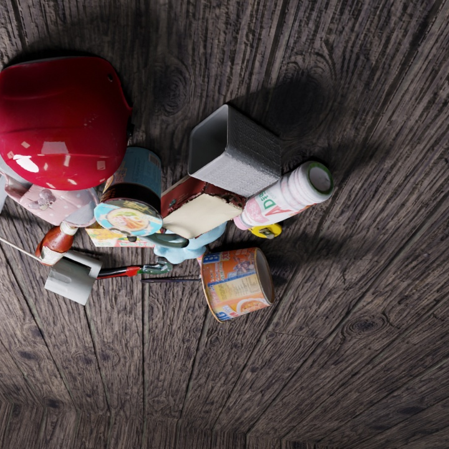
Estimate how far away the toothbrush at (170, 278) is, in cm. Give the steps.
Edge pixels: (140, 280), (199, 278)
Physical size across the line of sight ≈ 14.0 cm
Size in pixels = sqrt((199 - 140)^2 + (280 - 278)^2) = 59 px
Focal length ≈ 570 px
Distance = focal length * physical size / size in pixels = 570 * 14.0 / 59 = 135.3 cm
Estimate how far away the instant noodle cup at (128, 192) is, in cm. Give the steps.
Edge pixels: (130, 146), (130, 237)
Physical size across the line of sight ≈ 15.0 cm
Size in pixels = 237 - 146 = 91 px
Distance = focal length * physical size / size in pixels = 570 * 15.0 / 91 = 94.0 cm
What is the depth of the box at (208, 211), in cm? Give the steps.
Edge pixels: (164, 192), (232, 219)
Physical size across the line of sight ≈ 12.3 cm
Size in pixels = sqrt((232 - 164)^2 + (219 - 192)^2) = 73 px
Distance = focal length * physical size / size in pixels = 570 * 12.3 / 73 = 96.0 cm
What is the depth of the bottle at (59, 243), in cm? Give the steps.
Edge pixels: (75, 226), (42, 264)
Physical size across the line of sight ≈ 10.3 cm
Size in pixels = sqrt((75 - 42)^2 + (264 - 226)^2) = 50 px
Distance = focal length * physical size / size in pixels = 570 * 10.3 / 50 = 117.4 cm
